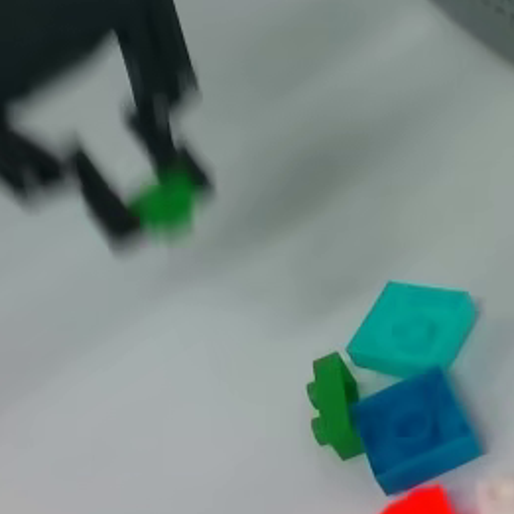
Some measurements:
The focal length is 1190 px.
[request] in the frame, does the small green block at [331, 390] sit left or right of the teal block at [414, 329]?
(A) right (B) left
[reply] (B)
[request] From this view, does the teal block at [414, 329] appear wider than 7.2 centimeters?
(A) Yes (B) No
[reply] (B)
